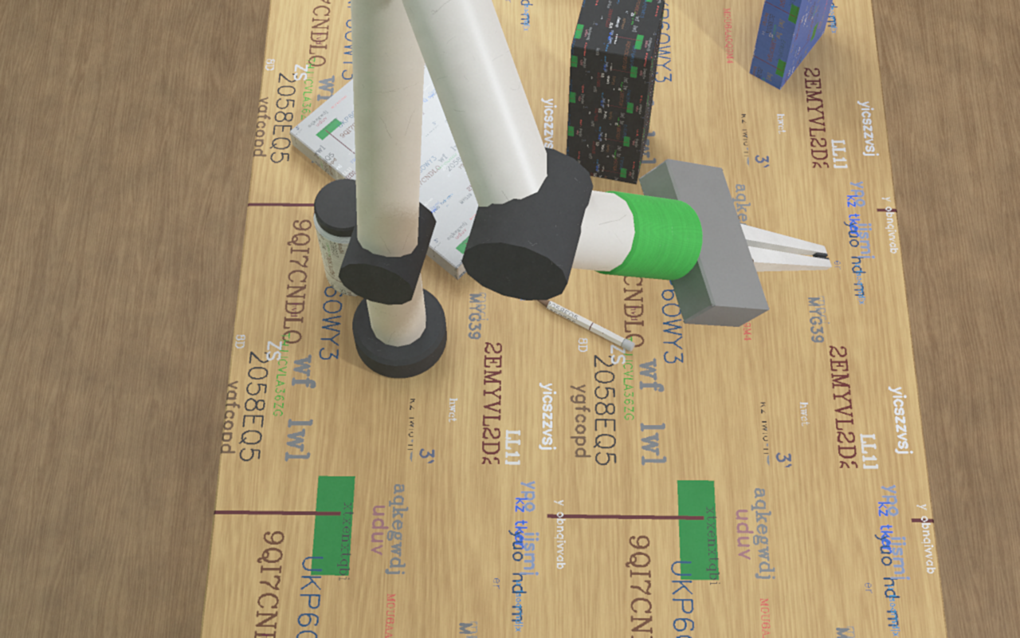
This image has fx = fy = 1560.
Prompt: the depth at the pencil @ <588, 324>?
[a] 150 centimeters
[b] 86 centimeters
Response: [a]

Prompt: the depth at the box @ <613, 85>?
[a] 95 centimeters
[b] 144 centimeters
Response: [b]

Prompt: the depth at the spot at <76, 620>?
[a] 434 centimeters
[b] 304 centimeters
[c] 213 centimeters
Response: [c]

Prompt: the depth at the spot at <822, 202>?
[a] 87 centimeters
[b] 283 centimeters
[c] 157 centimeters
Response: [c]

